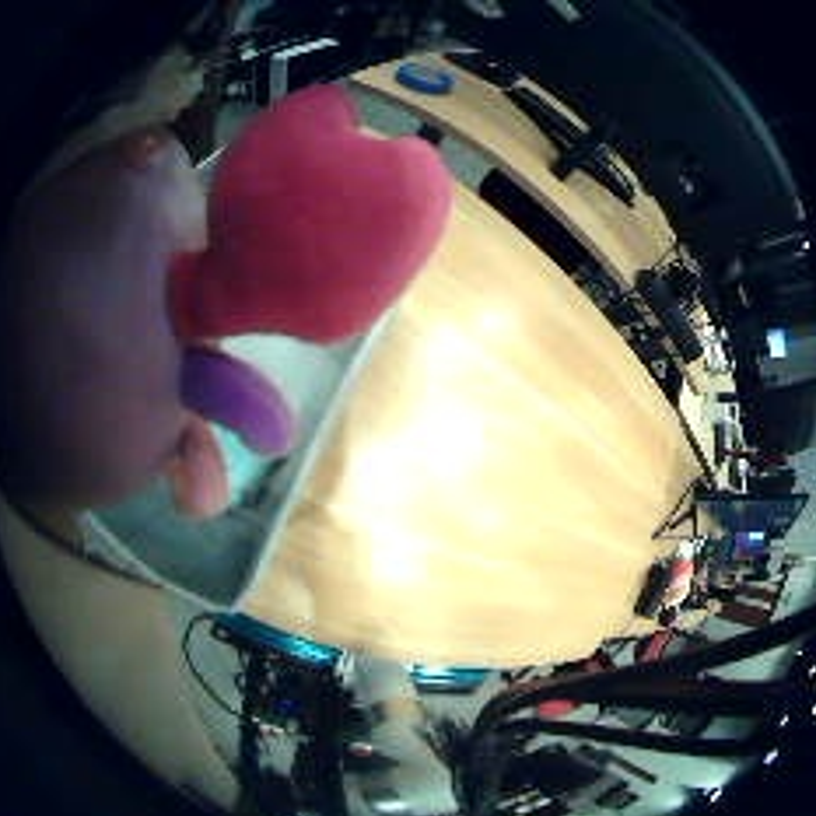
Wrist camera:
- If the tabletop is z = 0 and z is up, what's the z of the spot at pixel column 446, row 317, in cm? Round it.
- 0 cm
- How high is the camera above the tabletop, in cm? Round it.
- 33 cm
